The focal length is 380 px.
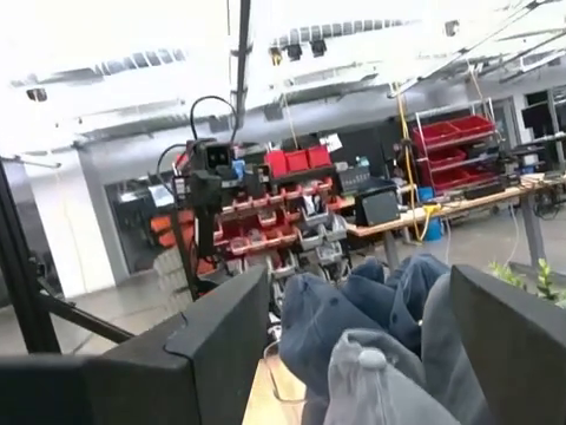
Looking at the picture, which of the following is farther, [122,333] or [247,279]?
[122,333]

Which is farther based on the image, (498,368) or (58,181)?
(58,181)

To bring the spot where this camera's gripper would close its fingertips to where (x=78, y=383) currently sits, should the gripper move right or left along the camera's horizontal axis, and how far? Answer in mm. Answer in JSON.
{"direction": "left", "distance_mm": 40}

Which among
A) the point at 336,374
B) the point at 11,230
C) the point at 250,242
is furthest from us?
the point at 250,242

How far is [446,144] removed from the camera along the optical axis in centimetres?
488.3

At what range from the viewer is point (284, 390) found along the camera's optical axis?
23.77 inches

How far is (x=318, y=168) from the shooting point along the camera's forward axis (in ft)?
7.78

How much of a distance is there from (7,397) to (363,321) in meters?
0.38

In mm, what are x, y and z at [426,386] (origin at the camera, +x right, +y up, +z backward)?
(117, -142, -299)

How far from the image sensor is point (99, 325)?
708 mm

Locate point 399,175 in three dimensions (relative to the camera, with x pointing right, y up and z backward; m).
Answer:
(1.512, 0.481, -4.825)

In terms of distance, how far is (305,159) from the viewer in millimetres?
2391

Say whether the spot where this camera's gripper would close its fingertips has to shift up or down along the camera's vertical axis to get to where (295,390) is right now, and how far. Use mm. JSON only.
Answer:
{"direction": "down", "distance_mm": 259}

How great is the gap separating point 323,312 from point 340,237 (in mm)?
1966

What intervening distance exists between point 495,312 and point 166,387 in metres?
0.07

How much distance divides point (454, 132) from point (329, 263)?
3587 millimetres

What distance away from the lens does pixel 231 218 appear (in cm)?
240.2

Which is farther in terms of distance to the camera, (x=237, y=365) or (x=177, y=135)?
(x=177, y=135)

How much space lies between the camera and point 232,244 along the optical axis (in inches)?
94.27

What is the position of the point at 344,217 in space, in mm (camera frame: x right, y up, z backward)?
(436, -38, -2634)

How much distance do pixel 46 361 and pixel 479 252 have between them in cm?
396.5

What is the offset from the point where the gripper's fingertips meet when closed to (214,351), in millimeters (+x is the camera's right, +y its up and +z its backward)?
(-33, -5, 40)

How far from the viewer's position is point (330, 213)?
2.35 m

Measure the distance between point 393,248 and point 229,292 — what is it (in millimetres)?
2710

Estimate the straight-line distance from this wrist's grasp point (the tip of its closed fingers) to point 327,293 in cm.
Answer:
31.4

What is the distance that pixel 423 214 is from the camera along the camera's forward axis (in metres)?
2.37

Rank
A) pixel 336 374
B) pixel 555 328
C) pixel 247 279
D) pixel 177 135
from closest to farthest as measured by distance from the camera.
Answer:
pixel 555 328 < pixel 247 279 < pixel 336 374 < pixel 177 135
